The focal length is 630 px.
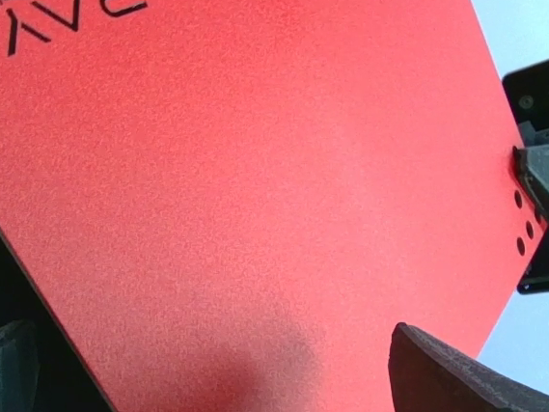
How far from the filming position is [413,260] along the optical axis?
19.2cm

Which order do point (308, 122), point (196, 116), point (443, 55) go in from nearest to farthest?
point (196, 116) → point (308, 122) → point (443, 55)

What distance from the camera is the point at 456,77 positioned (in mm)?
251

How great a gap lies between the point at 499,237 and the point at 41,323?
0.593 ft

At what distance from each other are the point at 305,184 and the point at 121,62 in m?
0.056

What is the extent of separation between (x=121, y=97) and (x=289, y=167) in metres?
0.048

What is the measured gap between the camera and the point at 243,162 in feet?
0.480

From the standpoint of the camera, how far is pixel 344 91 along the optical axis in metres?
0.187

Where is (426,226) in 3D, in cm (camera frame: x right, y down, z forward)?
(4.8, 0.7, 20.4)

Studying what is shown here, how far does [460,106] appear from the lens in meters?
0.248

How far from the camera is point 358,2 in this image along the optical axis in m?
0.212

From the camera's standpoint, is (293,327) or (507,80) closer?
(293,327)

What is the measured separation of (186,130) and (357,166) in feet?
0.205

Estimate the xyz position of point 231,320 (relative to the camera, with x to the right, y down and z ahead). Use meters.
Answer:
(-0.009, 0.024, 0.130)

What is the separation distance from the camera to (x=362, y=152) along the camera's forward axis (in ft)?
0.609

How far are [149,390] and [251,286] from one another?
35mm

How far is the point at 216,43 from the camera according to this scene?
0.497 ft

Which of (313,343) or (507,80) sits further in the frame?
(507,80)

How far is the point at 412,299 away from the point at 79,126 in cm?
11.1

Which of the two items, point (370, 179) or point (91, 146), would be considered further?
point (370, 179)

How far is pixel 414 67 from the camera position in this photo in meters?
0.225

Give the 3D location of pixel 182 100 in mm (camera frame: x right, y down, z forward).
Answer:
(-20, -23, 138)

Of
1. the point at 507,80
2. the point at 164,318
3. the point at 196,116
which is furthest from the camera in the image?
the point at 507,80
